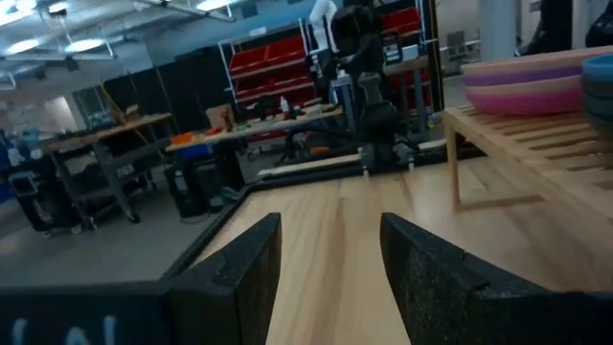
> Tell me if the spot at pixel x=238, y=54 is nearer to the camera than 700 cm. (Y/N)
Y
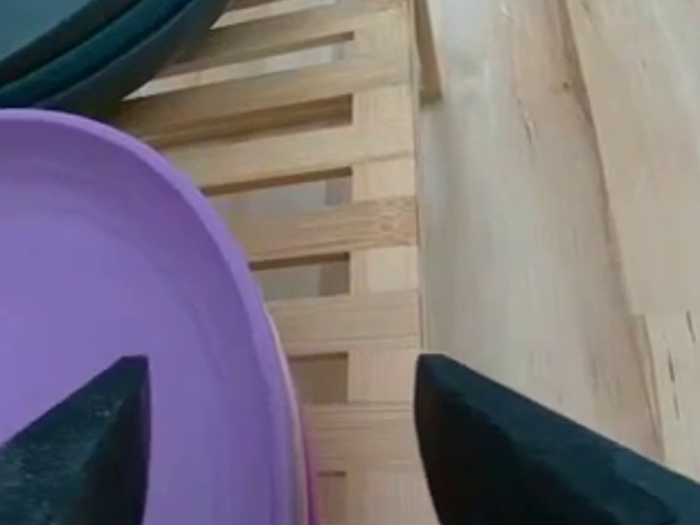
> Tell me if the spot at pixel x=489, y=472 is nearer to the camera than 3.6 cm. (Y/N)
N
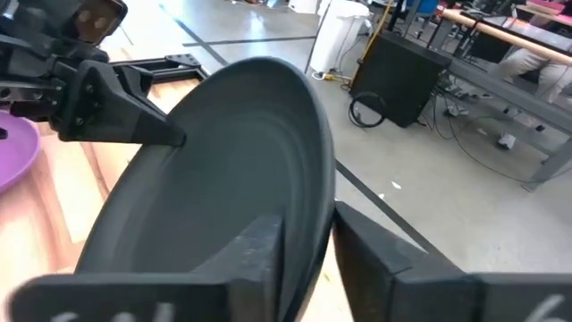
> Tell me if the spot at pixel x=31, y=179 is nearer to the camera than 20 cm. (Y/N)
N
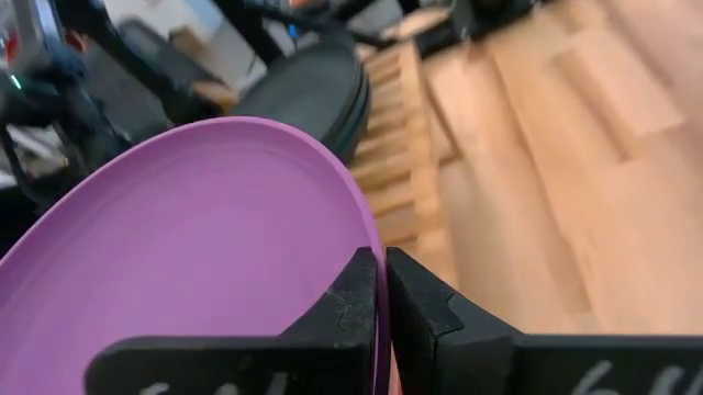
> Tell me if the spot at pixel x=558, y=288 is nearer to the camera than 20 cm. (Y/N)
N
